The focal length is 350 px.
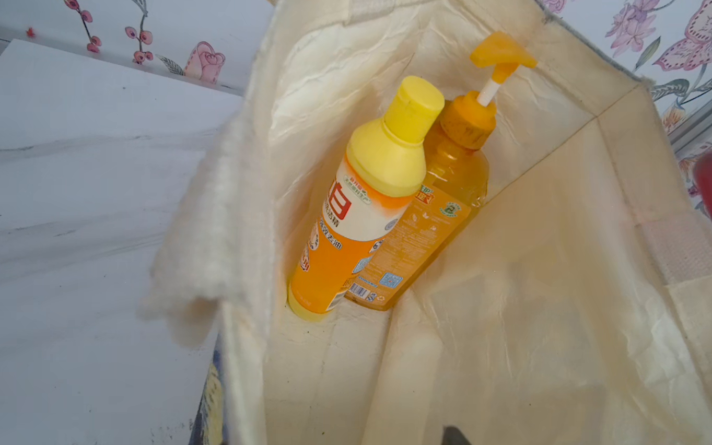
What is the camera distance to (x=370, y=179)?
21.3 cm

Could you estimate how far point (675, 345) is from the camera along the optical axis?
189 millimetres

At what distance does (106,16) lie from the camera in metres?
0.459

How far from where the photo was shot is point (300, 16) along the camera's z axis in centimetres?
13.8

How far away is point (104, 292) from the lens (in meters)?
0.299

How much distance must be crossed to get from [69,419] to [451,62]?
0.362m

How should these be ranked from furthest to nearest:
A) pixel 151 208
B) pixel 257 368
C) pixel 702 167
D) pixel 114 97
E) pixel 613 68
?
1. pixel 114 97
2. pixel 151 208
3. pixel 613 68
4. pixel 702 167
5. pixel 257 368

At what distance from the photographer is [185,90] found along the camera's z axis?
1.607ft

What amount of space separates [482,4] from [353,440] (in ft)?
1.033

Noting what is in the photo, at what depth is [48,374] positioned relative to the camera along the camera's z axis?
0.819 feet

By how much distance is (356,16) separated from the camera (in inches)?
6.73

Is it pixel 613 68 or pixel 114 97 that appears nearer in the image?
pixel 613 68

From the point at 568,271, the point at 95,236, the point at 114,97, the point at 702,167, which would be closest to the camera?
the point at 702,167

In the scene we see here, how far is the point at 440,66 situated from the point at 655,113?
131 millimetres

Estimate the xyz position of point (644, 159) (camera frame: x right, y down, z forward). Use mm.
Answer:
(171, -34, 217)

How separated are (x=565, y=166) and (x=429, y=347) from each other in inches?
7.24

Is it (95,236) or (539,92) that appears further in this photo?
(95,236)

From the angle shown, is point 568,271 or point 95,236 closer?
point 568,271

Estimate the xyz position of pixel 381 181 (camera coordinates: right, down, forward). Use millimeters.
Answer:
(14, -22, 212)

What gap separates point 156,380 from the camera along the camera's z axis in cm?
27.4

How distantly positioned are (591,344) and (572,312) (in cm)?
2.3

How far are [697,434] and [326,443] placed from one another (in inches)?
9.24

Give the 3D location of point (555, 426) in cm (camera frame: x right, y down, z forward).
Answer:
(12.6, 12.2, 21.8)
